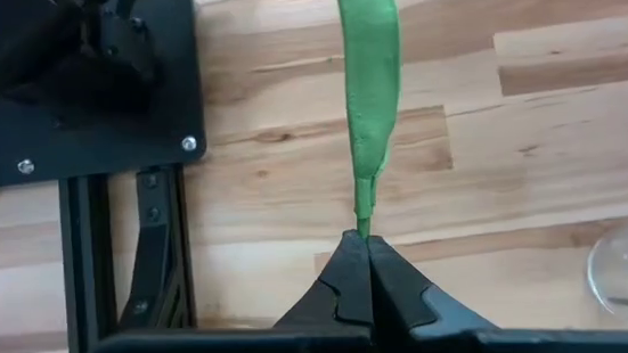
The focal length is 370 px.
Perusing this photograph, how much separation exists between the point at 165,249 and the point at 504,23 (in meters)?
0.264

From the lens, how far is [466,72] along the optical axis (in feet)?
0.803

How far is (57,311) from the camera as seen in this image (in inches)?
9.95

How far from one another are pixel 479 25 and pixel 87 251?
0.299 m

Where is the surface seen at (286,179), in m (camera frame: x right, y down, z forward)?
(-0.018, 0.002, 0.249)

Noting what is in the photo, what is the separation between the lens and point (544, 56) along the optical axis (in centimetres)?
24.0

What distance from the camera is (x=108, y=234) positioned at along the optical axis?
0.833 feet

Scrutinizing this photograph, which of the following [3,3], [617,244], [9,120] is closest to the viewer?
[3,3]

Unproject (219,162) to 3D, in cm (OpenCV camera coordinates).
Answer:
(-6.4, -0.9, 25.5)

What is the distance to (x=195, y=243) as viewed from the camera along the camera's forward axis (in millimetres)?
251

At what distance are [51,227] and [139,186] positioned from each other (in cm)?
8.2

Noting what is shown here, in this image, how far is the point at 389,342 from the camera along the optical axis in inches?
2.80

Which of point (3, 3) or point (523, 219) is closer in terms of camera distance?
point (3, 3)

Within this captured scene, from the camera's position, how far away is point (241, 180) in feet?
0.828

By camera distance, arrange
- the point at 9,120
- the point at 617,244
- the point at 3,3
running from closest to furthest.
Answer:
the point at 3,3 < the point at 617,244 < the point at 9,120

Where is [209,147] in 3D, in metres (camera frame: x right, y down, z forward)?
(-0.072, -0.020, 0.257)

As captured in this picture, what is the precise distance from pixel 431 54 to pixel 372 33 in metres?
0.168

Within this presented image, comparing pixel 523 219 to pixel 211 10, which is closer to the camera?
pixel 523 219

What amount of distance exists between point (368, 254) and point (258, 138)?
0.179 meters

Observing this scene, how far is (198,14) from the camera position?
26.9cm

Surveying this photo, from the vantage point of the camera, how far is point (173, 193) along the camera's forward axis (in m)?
0.239

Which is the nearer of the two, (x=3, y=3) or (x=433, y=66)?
(x=3, y=3)

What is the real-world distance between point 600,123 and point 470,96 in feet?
0.282
